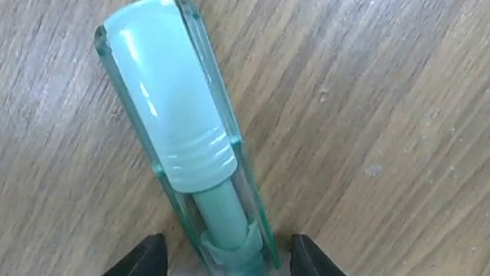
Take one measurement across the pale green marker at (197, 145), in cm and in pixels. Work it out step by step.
Actual span ≈ 2.5 cm
Edges: (153, 167), (237, 126)
Apparent span = √((237 - 153)² + (167 - 126)²) = 93 px
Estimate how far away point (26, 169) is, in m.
0.145
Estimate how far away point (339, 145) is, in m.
0.146
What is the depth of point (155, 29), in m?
0.121
